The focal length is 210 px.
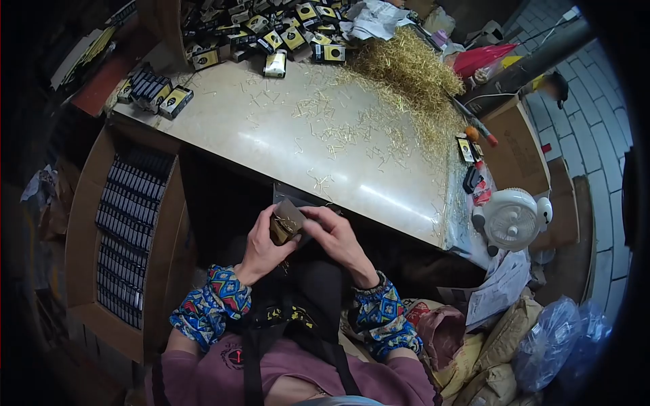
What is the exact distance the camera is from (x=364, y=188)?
1.471 ft

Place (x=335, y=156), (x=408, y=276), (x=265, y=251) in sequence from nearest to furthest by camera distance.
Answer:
(x=265, y=251)
(x=335, y=156)
(x=408, y=276)

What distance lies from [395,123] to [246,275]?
51.3cm

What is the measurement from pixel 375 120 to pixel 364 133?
6.2 centimetres

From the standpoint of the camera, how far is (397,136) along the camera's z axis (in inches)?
20.11

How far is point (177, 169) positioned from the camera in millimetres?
399

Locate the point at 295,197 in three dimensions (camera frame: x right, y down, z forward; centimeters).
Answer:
(-5.2, -0.2, 42.4)

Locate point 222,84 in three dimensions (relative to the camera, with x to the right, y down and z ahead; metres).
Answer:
(-0.236, -0.276, 0.404)

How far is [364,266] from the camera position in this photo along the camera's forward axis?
334 millimetres

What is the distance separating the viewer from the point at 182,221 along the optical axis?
50.5 centimetres

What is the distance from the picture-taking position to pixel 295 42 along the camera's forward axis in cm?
43.1

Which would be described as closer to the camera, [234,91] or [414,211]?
[234,91]

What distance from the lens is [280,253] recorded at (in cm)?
35.3

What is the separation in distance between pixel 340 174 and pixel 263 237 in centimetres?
20.5

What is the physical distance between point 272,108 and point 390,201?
34.1 cm

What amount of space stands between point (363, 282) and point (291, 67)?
530 millimetres

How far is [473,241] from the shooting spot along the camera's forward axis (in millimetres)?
528

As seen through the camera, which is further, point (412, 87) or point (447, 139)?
point (447, 139)

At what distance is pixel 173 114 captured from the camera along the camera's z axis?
0.35 metres

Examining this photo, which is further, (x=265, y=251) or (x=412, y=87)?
(x=412, y=87)

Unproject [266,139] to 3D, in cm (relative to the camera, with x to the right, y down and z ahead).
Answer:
(-11.2, -12.3, 40.8)

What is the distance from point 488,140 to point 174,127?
2.452 ft

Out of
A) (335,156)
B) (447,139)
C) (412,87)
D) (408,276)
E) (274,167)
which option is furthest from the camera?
(408,276)
